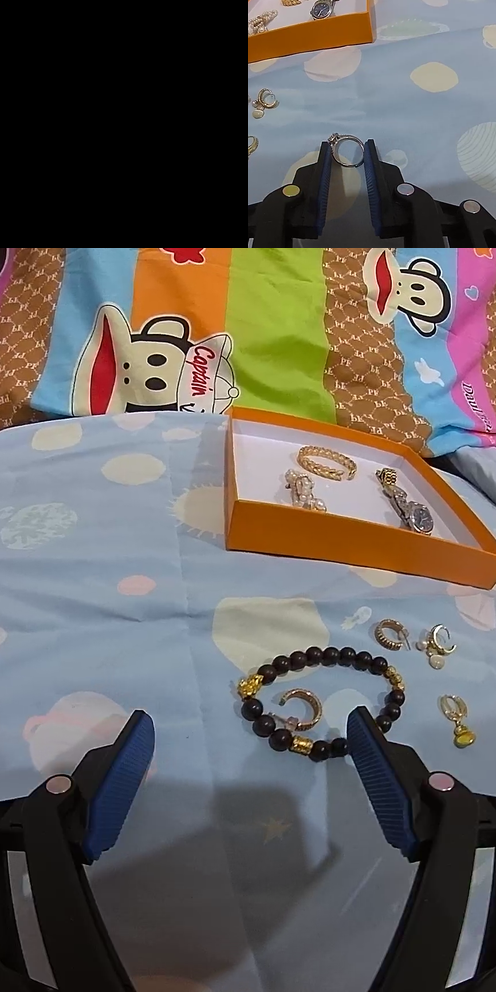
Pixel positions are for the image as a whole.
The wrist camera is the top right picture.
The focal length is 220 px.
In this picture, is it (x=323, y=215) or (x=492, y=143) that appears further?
(x=492, y=143)

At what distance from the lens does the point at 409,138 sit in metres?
0.131

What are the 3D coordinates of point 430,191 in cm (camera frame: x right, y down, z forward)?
(3.2, 3.7, 11.2)

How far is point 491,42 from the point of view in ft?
0.539

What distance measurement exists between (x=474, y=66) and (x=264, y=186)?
0.565ft

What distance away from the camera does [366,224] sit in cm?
10.7

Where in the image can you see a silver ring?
[347,150]

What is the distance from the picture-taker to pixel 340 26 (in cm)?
17.0

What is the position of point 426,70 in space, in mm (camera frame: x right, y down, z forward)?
(41, -39, 158)

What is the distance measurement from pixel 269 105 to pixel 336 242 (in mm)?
114

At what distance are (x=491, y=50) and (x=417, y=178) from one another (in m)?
0.125

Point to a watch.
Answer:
(324,9)

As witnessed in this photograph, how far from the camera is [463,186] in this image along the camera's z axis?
11.0cm

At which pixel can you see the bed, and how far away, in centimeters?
(470, 112), 13.3 centimeters

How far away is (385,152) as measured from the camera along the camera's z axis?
0.128m

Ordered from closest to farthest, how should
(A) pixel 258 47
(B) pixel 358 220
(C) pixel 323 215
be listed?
(C) pixel 323 215, (B) pixel 358 220, (A) pixel 258 47

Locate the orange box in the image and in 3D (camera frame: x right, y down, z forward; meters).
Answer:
(290, 42), at (-0.074, -0.074, 0.181)

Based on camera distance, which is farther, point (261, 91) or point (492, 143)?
point (261, 91)

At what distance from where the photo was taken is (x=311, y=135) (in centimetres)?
14.2

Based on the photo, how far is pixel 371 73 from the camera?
0.539 feet
